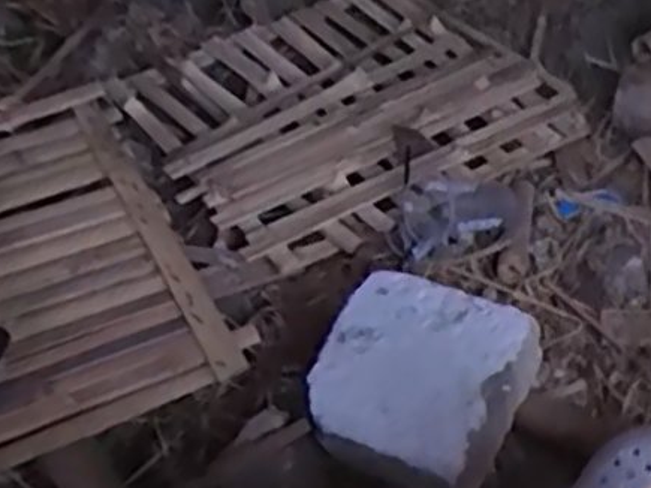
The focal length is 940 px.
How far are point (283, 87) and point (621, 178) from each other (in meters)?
0.50

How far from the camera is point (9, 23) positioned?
5.216 ft

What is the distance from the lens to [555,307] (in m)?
1.09

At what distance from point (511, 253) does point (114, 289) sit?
453mm

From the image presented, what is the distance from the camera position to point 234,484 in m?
0.92

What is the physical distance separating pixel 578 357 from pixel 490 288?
14.6 centimetres

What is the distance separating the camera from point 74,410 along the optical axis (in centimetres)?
95.0

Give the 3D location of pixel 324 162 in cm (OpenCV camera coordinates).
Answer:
(0.5, -10.3, 124.0)

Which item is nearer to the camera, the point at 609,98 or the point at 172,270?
the point at 172,270

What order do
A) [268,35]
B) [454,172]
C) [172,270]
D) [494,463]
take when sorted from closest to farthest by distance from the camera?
[494,463] → [172,270] → [454,172] → [268,35]

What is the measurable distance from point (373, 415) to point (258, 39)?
2.561 feet

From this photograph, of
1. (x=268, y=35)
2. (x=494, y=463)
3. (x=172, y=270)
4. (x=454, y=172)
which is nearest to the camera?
(x=494, y=463)

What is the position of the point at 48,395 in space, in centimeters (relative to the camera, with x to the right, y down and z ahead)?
(-26.1, 15.0, 96.1)

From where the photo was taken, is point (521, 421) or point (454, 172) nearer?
point (521, 421)

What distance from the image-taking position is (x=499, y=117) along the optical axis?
4.279ft

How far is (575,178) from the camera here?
122.9 centimetres

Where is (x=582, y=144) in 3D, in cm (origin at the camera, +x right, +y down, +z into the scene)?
(35.6, -13.7, 126.5)

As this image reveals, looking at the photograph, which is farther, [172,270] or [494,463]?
[172,270]

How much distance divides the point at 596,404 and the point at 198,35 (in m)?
0.86

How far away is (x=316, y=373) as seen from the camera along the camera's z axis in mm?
931

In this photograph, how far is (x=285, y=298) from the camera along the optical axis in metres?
1.11

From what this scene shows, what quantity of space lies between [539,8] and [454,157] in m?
0.42

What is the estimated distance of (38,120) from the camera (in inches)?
47.93
